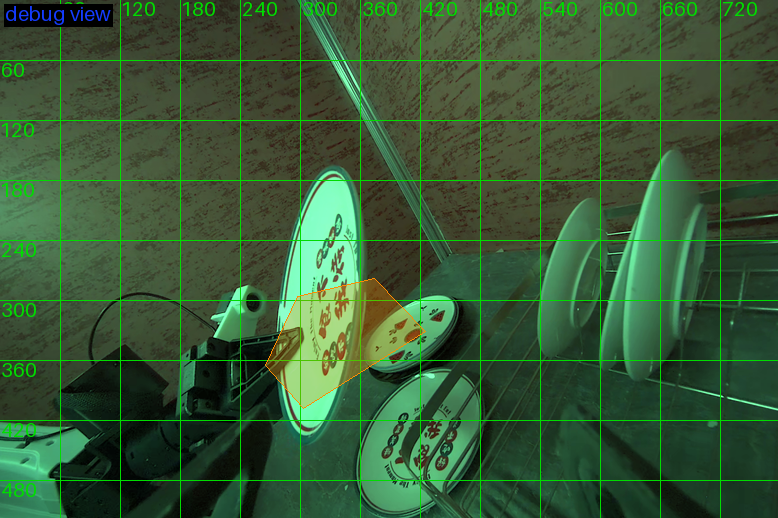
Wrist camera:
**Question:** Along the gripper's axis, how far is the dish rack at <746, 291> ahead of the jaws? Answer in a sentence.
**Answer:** Projected onto the approach axis, the distance from the fingertips to the dish rack at <746, 291> comes to 0.21 metres.

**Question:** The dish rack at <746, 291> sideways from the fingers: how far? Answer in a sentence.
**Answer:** The lateral shift required before the jaws line up with the dish rack at <746, 291> is 0.38 metres right.

